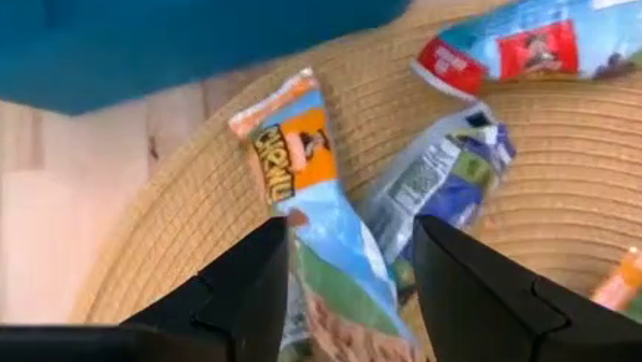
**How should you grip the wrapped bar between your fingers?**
Close gently around its middle so the wrapper and contents aren't crushed.

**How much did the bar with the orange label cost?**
Can't tell from the photo.

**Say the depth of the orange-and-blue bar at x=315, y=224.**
15.1 cm.

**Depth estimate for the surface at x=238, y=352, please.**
6.2 cm.

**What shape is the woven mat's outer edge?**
Curved, like part of a circle.

